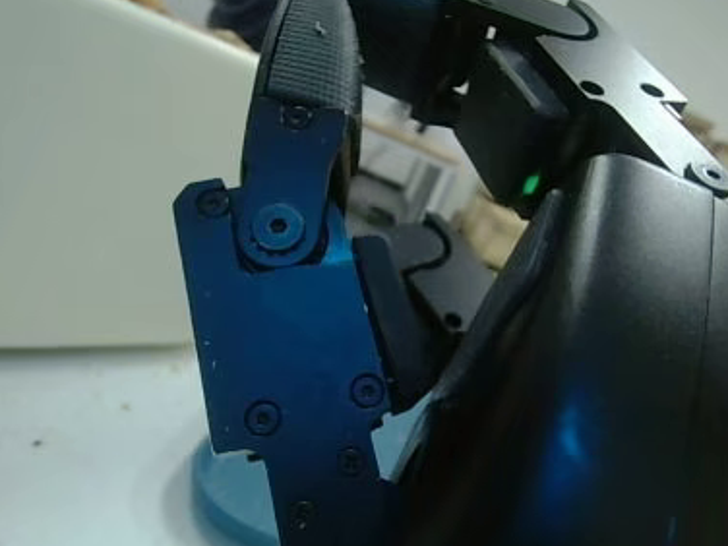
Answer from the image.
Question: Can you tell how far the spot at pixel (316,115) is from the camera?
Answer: It's about 8.3 centimeters away.

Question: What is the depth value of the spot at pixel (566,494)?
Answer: Roughly 5.4 centimeters from the viewpoint.

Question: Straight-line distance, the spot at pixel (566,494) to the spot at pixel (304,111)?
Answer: They're about 5.9 centimeters apart.

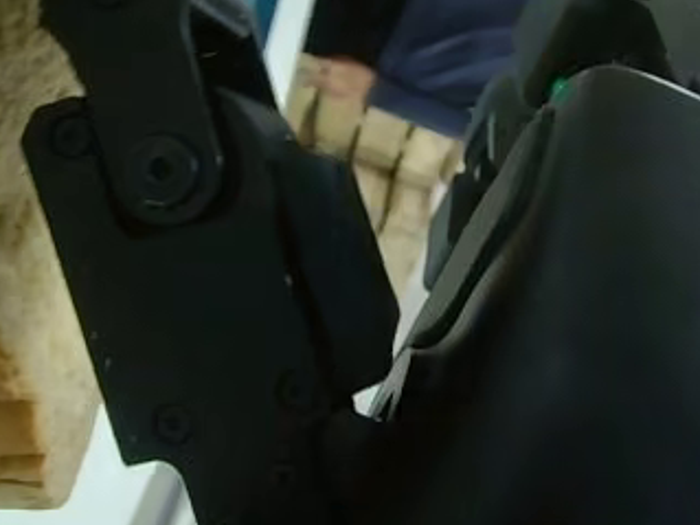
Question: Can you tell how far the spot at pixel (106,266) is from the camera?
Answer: It's about 8.0 centimeters away.

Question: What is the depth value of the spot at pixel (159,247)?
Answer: Roughly 7.9 centimeters from the viewpoint.

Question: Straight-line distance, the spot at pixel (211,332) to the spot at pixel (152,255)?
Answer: They're about 1.1 centimeters apart.

